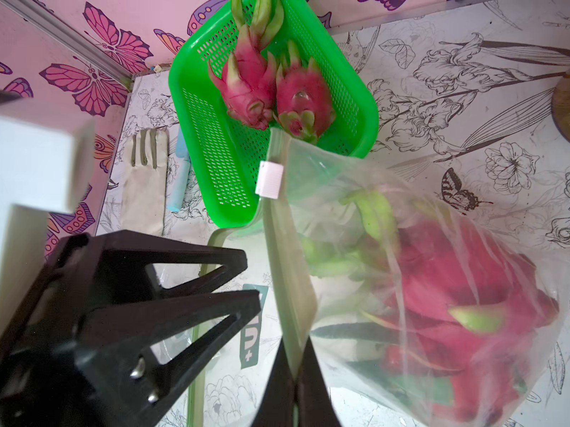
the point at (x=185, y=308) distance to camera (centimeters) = 11.3
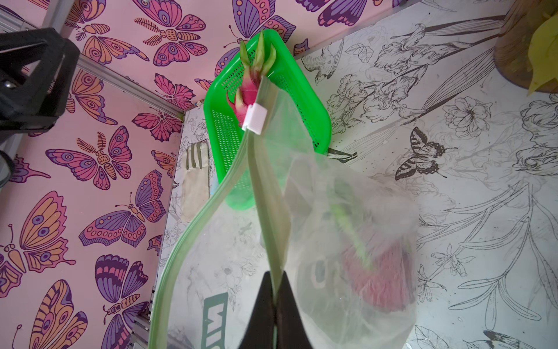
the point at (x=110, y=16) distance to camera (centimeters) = 48.7
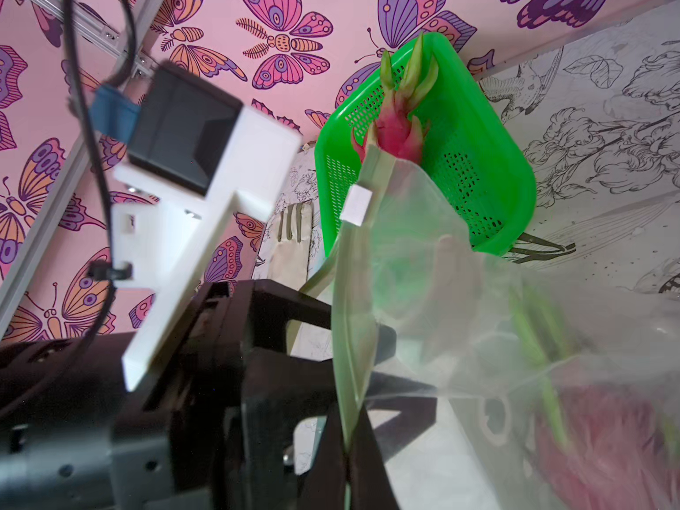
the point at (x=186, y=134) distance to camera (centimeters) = 8.7
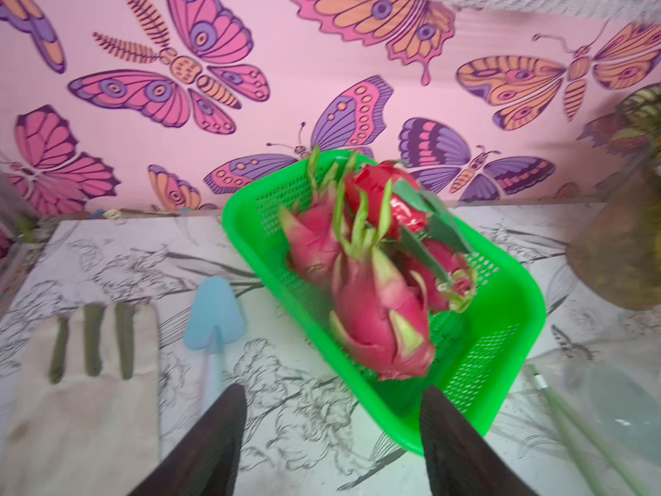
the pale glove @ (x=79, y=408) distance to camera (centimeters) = 29.6
